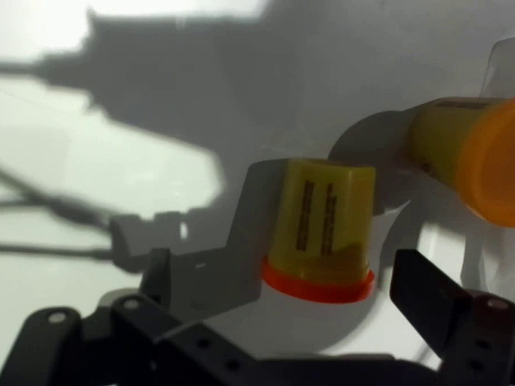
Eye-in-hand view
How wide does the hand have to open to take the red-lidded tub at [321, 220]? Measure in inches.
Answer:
1.6 in
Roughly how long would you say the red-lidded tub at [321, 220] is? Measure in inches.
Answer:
2.3 in
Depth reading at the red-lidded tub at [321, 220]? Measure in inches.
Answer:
6.6 in
